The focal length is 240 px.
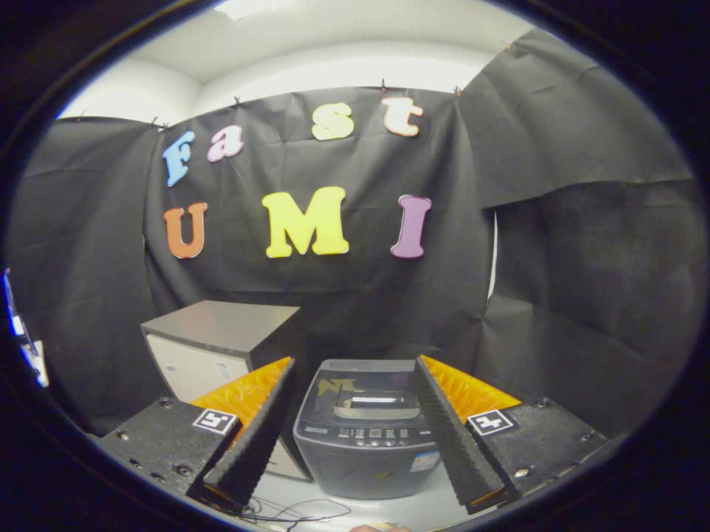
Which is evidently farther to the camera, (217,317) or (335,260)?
(335,260)

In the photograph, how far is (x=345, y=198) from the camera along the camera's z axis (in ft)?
2.985

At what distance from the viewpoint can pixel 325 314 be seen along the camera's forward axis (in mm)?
1025

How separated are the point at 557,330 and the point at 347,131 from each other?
3.756ft

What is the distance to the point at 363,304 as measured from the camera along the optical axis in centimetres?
101.4

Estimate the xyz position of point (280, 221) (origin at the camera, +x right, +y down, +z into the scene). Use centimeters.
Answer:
(-30.4, -21.0, 92.8)

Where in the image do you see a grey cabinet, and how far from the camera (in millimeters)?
[214, 347], 379 millimeters

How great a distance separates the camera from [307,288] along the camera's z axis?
3.271 feet

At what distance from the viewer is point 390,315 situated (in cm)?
102.6

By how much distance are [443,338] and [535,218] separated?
0.705 meters

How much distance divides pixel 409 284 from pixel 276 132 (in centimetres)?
99.0

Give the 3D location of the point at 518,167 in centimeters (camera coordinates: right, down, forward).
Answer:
(50.2, -35.6, 54.5)

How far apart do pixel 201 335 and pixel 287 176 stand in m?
0.771

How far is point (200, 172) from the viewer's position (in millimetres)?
904

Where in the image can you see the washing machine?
[365, 428]

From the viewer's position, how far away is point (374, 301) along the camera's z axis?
101.2cm

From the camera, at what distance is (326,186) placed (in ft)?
2.965

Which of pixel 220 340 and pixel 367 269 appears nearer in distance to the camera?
pixel 220 340

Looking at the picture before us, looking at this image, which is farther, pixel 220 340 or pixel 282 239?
pixel 282 239
